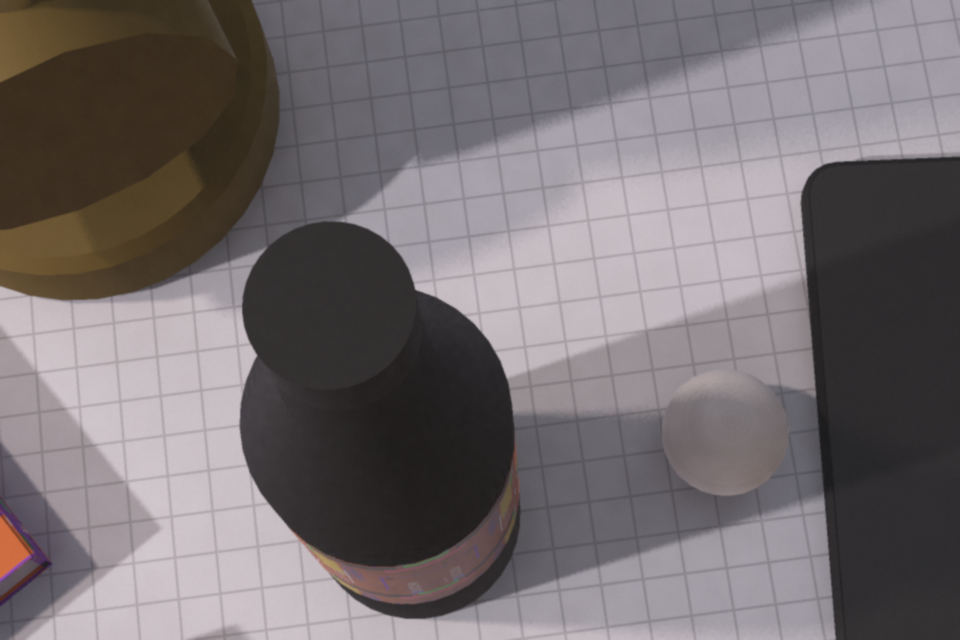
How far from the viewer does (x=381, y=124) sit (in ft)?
1.899

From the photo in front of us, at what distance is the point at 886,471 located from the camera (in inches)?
21.18

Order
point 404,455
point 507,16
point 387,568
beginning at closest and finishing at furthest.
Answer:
point 404,455 → point 387,568 → point 507,16

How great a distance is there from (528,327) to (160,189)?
0.115m

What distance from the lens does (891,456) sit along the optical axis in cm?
53.9

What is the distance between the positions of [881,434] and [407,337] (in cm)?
25.4

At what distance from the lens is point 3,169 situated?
0.472 metres

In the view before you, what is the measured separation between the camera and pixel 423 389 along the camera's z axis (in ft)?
1.180

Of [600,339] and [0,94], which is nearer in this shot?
[0,94]

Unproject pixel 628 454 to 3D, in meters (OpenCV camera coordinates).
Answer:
(0.043, 0.039, 0.550)

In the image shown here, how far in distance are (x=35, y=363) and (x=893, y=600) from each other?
10.18 inches

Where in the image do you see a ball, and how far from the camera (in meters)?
(725, 432), 0.515 meters

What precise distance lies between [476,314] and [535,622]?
92mm

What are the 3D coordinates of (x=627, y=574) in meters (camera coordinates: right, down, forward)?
(0.042, 0.073, 0.541)

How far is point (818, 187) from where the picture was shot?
0.560m

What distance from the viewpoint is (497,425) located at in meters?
0.405

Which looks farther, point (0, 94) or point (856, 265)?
point (856, 265)

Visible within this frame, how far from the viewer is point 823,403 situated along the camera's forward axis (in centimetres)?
54.4
